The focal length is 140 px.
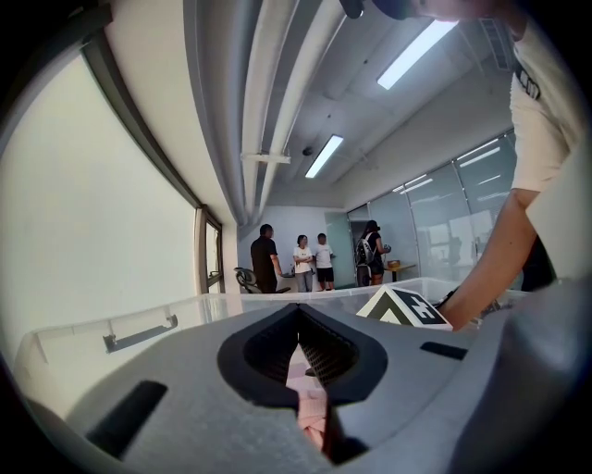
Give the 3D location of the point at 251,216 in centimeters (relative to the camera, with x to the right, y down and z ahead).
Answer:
(-89.5, -40.1, 266.6)

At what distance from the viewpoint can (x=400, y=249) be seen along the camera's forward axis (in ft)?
8.44

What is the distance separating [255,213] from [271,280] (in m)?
1.31

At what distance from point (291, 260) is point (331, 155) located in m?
2.73

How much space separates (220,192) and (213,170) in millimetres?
338

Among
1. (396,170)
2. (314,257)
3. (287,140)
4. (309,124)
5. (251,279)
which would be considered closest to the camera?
(287,140)

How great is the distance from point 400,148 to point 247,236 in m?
3.98

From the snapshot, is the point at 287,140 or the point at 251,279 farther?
the point at 251,279

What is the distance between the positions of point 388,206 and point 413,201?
609mm

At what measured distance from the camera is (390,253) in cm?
282.1

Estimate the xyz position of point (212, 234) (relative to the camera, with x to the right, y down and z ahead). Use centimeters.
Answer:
(-127.6, -2.6, 193.2)

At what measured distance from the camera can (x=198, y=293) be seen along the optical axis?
4.008 ft

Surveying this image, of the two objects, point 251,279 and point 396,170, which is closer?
point 251,279

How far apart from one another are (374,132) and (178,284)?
12.367 feet

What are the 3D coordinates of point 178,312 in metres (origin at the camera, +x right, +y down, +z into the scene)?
(-0.276, 0.178, 0.244)

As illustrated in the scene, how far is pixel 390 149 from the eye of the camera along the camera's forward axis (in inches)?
97.16

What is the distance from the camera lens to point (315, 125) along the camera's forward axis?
2047mm

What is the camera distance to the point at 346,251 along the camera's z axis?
3992mm

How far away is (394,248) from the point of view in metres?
2.73

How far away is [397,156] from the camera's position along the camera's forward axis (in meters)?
2.38

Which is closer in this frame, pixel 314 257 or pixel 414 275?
pixel 414 275

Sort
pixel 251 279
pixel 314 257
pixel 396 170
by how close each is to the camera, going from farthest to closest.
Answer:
pixel 314 257
pixel 396 170
pixel 251 279

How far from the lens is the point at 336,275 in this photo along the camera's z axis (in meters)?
3.77
